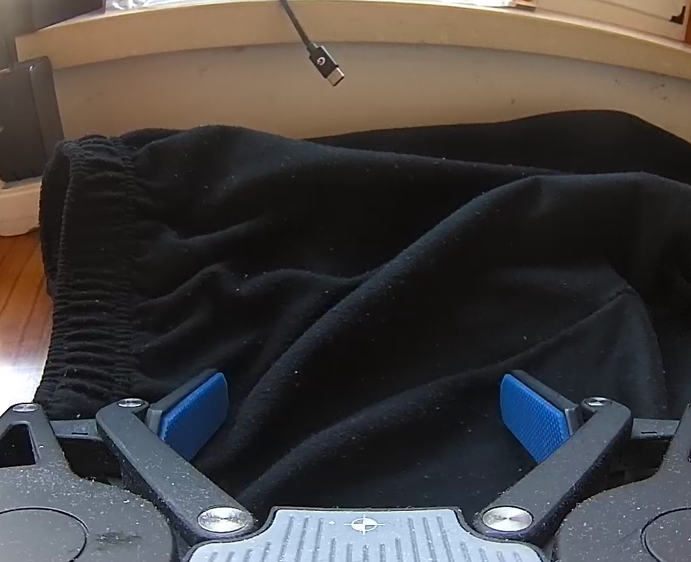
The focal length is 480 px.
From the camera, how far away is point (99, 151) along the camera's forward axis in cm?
17.8

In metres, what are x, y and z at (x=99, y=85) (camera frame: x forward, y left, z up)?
(0.269, 0.161, 0.124)

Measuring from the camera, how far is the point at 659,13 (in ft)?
1.448

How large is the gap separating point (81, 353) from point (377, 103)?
0.276 meters

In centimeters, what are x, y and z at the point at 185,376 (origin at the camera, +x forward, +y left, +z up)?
(14.8, 5.1, -3.1)

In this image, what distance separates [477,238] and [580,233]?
6.1 cm

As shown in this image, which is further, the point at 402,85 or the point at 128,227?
the point at 402,85

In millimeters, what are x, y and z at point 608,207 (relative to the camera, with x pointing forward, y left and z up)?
(191, -116, 32)

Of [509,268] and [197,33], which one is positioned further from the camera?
[197,33]

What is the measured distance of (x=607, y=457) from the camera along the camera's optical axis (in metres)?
0.075

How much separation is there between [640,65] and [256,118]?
1.059ft

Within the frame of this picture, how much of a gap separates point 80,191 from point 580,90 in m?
0.406

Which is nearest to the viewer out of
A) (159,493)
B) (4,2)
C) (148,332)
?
(159,493)

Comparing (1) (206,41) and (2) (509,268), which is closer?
(2) (509,268)

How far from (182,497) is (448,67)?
349 millimetres

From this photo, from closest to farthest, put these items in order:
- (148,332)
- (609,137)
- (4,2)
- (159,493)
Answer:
(159,493) → (148,332) → (4,2) → (609,137)

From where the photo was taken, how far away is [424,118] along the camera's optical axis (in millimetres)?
363

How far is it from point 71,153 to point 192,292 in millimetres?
78

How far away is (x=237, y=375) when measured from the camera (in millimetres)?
155

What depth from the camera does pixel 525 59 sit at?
1.153 ft

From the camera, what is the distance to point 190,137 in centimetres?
19.8

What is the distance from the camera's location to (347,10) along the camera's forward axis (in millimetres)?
268

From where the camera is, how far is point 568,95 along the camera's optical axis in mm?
383
